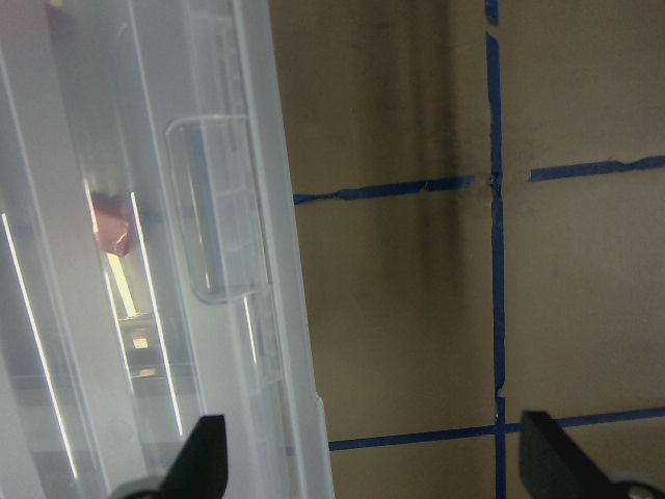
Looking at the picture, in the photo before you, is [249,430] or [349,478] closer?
[249,430]

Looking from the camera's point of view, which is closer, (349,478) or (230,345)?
(230,345)

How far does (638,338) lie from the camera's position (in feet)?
1.446

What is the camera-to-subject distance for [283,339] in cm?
23.0

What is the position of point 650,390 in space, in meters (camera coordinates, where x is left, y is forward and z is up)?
(-0.297, 0.454, -0.137)

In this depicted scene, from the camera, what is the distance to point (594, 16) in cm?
37.2

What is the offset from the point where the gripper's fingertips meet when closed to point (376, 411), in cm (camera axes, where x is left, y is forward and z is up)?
(-2.5, 29.4, -9.6)

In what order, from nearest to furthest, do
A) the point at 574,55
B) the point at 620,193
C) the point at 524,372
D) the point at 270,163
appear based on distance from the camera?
the point at 270,163, the point at 574,55, the point at 620,193, the point at 524,372

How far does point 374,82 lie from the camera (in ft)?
1.252

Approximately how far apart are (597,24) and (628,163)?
0.377 ft

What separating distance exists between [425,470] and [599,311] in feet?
0.734

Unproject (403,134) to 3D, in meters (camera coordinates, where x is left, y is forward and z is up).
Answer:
(-0.053, 0.392, 0.091)

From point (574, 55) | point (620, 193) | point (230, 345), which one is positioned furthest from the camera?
point (620, 193)

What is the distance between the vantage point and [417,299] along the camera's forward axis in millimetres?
428

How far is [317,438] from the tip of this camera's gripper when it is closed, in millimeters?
98

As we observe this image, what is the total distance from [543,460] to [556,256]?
0.325 metres

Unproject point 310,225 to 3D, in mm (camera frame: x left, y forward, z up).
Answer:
(24, 409, 18)

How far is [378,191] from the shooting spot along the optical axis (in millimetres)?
403

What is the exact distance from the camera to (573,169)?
1.317ft

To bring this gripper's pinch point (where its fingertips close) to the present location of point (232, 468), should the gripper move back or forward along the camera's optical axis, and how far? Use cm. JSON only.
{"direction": "forward", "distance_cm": 9.9}

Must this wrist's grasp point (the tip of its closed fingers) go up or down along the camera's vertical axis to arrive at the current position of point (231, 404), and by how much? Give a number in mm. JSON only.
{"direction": "down", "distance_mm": 22}

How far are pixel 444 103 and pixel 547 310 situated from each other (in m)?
0.206

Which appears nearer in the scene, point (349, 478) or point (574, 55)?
point (574, 55)

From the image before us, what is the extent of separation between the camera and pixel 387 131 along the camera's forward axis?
0.391m

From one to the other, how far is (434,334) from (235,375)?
237 mm

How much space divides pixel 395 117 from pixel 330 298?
6.44 inches

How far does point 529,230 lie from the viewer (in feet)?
1.357
